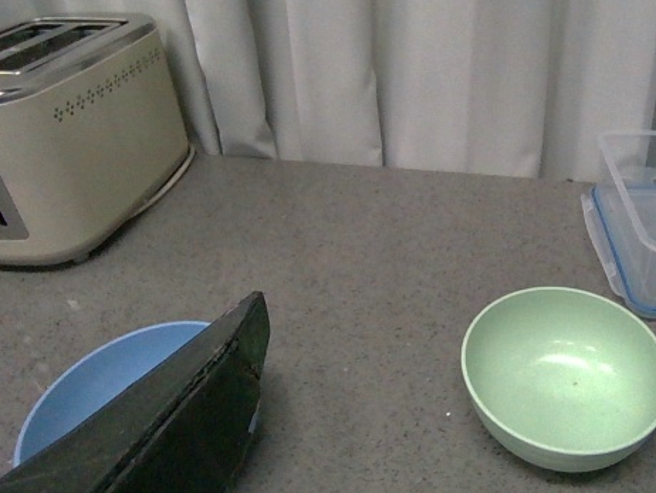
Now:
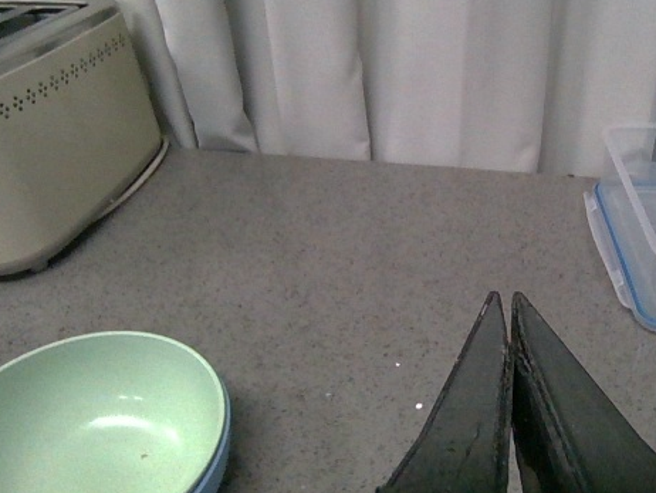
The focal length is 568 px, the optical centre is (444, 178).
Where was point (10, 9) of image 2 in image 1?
[59, 26]
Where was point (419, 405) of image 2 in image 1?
[428, 379]
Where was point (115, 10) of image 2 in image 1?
[152, 27]
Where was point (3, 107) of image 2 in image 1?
[58, 111]
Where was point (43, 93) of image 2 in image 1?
[90, 99]
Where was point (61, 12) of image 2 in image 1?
[104, 28]
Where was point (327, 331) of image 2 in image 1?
[344, 315]
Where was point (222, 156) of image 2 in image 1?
[244, 162]
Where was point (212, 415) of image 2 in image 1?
hidden
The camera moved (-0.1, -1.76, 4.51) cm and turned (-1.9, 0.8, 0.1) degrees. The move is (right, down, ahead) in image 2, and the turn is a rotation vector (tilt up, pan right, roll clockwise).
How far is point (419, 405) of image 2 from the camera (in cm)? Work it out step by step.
Match in image 1: (428, 379)
Lens distortion: small
With the camera's turn undone = (428, 379) rotated by (1.9, -0.8, -0.1) degrees = (421, 358)
Shift in y = 358 − 405 = -47 px
Pixels from centre = 358 − 178 = 180 px
Depth = (focal length × move down − pixels from centre × move ahead) ÷ shift = (568 × (-1.76) − 180 × 4.51) ÷ (-47) = (-999.68 − 811.8) ÷ (-47) = -1811.48 ÷ (-47) = 38.5 cm
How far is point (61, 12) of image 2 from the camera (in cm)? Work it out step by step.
Match in image 1: (104, 28)
Lens distortion: small
With the camera's turn undone = (104, 28) rotated by (1.9, -0.8, -0.1) degrees = (90, 7)
Shift in x = 90 − 61 = 29 px
Pixels from centre = 90 − 444 = -354 px
Depth = (focal length × move right − pixels from centre × move ahead) ÷ shift = (568 × (-0.1) − (-354) × 4.51) ÷ 29 = (-56.8 − (-1596.54)) ÷ 29 = 1539.74 ÷ 29 = 53.1 cm
